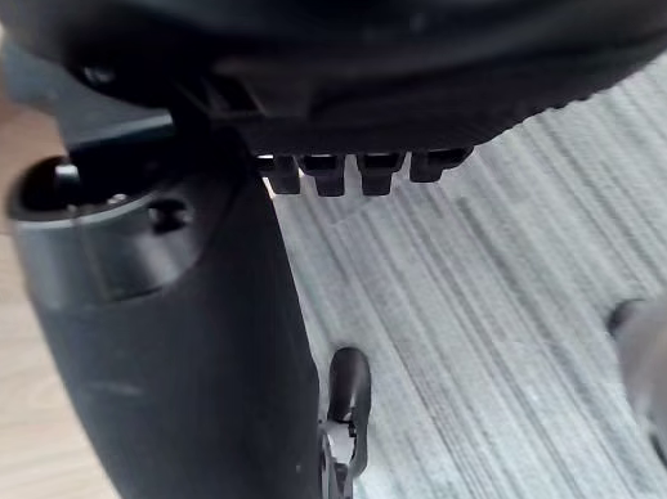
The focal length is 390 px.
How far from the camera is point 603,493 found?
0.492 meters

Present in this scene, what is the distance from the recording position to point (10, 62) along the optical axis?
0.048 metres

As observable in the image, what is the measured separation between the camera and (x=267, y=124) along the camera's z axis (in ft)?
0.208

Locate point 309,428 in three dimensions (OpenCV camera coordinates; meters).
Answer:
(-0.004, 0.033, 0.071)

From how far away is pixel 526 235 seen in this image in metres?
0.553

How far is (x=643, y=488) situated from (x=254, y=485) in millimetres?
635

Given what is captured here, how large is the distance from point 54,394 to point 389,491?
48.5 cm

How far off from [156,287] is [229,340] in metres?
0.013

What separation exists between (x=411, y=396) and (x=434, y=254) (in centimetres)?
22.0

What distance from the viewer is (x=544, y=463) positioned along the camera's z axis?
517 mm

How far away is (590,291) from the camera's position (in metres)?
0.517

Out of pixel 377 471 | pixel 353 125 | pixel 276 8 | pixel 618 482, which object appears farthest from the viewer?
pixel 377 471

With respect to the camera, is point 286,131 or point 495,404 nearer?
point 286,131

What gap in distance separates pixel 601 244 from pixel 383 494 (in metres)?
0.479

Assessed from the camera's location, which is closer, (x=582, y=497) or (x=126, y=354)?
(x=126, y=354)

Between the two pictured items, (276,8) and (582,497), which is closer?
(276,8)

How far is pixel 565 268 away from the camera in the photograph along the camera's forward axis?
20.87 inches

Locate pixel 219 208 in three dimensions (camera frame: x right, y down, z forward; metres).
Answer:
(-0.016, -0.006, 0.054)

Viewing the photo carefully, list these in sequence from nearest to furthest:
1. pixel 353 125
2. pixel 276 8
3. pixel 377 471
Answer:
pixel 276 8
pixel 353 125
pixel 377 471

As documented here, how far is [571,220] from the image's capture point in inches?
21.02

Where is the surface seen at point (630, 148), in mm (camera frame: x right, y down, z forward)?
(403, -137, 520)

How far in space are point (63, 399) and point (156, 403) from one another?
22.98 inches

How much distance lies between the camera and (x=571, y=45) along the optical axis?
0.047 m
